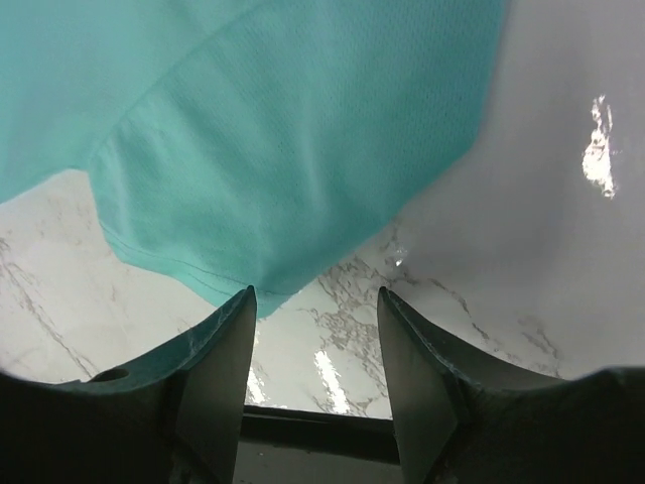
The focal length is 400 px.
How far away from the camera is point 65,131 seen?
192 millimetres

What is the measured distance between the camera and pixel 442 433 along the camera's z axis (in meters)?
0.071

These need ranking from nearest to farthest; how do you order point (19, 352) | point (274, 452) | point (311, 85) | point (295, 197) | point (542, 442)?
1. point (542, 442)
2. point (311, 85)
3. point (295, 197)
4. point (274, 452)
5. point (19, 352)

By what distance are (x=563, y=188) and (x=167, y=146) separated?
0.148 meters

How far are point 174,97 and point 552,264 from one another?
14.8cm

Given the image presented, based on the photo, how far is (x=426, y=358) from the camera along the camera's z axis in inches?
3.28

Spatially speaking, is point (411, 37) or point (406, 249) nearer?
point (411, 37)

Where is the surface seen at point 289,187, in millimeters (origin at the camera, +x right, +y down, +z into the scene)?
(-12, -21, 149)

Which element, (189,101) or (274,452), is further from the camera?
(274,452)

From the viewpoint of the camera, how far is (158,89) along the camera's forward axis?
0.514 feet

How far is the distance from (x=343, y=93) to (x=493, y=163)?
0.051m

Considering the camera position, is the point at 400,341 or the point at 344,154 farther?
the point at 344,154

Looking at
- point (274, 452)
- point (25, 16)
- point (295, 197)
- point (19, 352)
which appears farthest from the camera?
point (19, 352)

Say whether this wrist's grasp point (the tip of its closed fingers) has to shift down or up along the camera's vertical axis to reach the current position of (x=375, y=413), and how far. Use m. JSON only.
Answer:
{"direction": "down", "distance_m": 0.059}

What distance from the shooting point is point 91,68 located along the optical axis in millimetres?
167

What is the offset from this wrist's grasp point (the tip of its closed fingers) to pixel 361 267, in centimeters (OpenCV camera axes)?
(1.7, -1.1, 0.2)

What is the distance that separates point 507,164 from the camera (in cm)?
11.4

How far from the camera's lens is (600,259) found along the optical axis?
11.4cm

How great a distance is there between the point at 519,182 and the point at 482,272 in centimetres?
3.3

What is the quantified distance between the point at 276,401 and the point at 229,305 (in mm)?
107

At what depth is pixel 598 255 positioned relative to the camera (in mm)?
114

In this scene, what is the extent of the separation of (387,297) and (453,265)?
0.025 metres

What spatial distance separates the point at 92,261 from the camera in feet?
0.762

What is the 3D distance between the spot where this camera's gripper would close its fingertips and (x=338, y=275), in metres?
0.014

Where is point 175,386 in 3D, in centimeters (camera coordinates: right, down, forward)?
(-2.5, 2.5, 6.8)

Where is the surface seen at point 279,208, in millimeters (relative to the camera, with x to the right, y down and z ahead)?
(-16, -14, 156)

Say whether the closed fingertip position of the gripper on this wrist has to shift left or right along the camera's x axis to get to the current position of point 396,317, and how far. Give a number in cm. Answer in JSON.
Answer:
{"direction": "right", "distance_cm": 2.4}
